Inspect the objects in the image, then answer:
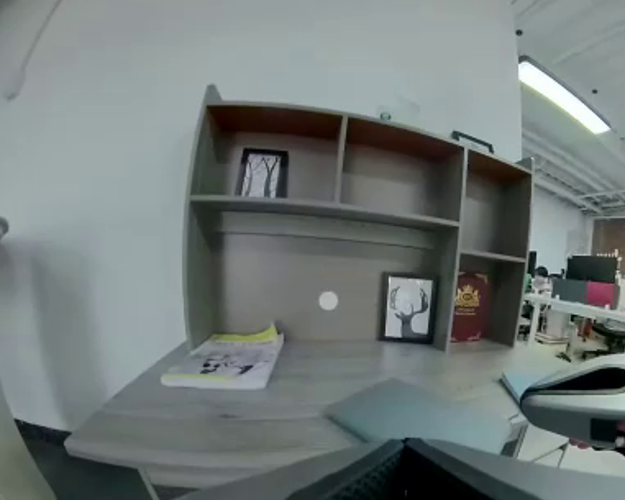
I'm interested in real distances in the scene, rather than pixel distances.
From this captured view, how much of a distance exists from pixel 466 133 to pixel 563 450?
96.5cm

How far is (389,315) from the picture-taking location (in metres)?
0.648

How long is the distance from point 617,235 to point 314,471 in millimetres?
6042

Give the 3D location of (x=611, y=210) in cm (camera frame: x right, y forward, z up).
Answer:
(542.7, 265.2, 124.8)

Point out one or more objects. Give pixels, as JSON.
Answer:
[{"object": "shelf", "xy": [343, 215]}]

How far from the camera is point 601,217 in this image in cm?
285.9

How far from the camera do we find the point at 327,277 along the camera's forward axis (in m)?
0.668

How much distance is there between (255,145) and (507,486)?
762 mm

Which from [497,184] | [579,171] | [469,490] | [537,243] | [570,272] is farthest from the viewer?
[537,243]

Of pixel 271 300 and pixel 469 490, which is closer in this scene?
pixel 469 490

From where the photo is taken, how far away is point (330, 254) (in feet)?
2.197

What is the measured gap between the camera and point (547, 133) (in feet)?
7.141

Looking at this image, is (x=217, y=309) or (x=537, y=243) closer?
(x=217, y=309)

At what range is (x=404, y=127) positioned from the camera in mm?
558

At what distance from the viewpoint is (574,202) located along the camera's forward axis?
3.079 metres

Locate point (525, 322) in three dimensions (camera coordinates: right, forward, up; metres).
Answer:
(3.260, 2.787, -0.994)

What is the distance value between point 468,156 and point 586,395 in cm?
67.9

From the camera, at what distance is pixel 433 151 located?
0.625m
